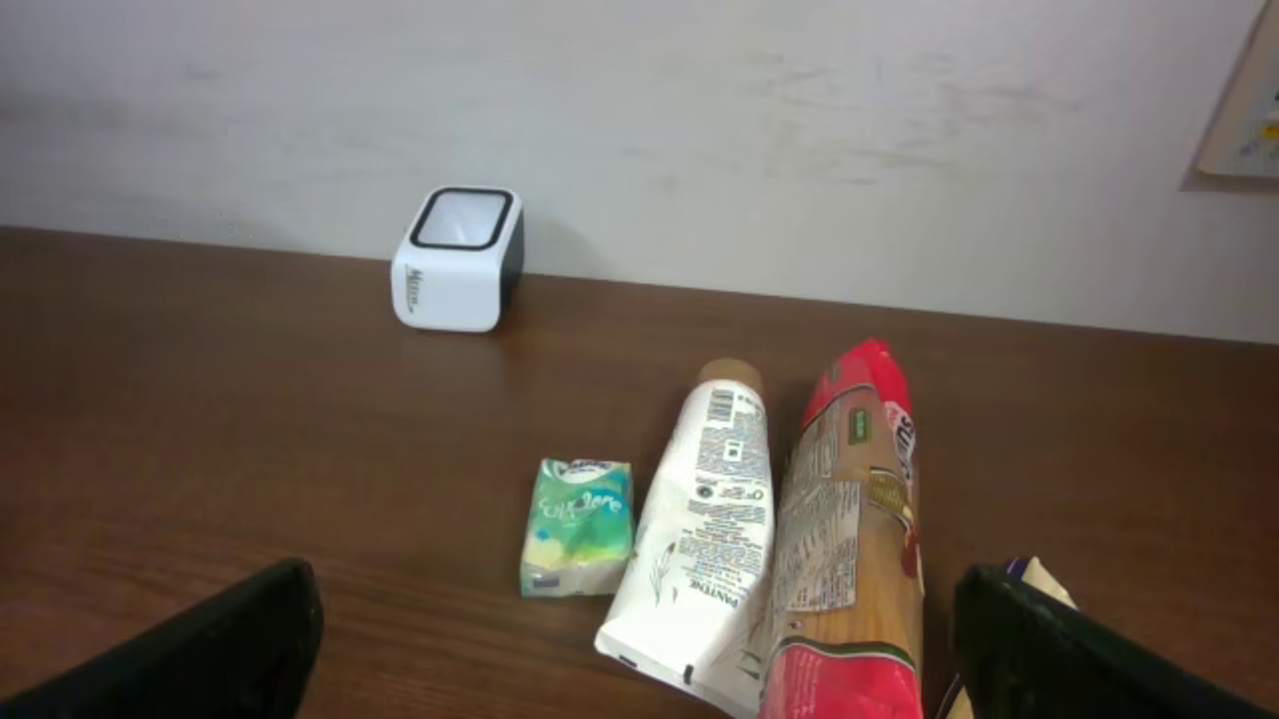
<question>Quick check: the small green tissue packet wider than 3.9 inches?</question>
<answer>no</answer>
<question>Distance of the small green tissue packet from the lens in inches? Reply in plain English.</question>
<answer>It's 11.7 inches away.</answer>
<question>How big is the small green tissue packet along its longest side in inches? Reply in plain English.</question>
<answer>Approximately 2.7 inches.</answer>
